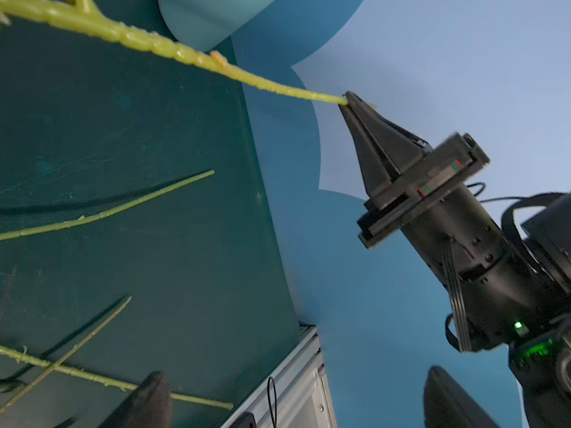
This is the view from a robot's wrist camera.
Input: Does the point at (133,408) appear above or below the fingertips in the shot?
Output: below
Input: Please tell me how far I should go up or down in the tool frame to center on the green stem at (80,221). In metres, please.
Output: 0.073 m down
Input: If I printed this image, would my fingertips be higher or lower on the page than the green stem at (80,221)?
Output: lower
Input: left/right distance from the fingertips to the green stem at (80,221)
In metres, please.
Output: 0.204 m left
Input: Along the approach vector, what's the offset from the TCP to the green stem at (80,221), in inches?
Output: 7.8 in
